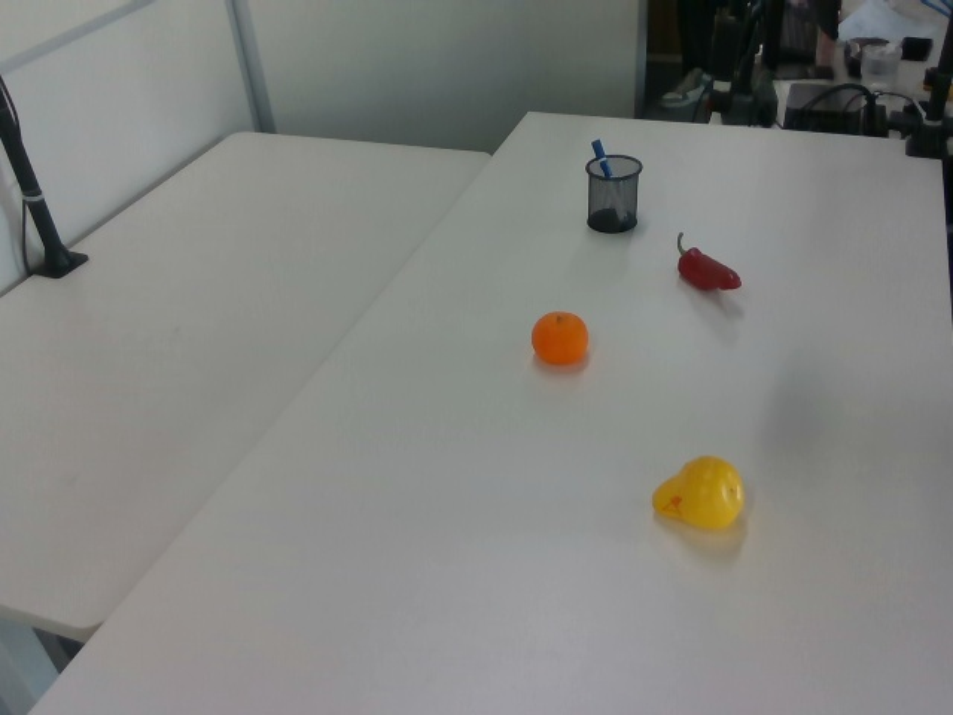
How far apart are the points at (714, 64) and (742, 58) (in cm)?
3.8
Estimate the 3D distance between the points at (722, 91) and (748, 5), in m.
0.09
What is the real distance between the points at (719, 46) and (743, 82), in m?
0.13
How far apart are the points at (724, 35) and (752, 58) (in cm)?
12.5
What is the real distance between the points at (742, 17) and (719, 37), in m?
0.04
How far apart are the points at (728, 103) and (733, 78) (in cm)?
3.1
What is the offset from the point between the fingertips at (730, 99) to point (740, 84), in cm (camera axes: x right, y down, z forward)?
2.0, -2.6, 2.9
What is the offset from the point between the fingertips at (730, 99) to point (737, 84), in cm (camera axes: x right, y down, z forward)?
1.7, -2.6, 3.0
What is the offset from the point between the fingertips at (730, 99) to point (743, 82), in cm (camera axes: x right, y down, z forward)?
2.3, -2.7, 2.6
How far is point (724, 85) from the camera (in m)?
0.97
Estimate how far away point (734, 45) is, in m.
0.93
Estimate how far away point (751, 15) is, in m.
0.95
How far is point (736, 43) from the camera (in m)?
0.93
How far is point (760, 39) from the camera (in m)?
1.01
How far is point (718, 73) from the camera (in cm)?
94.8
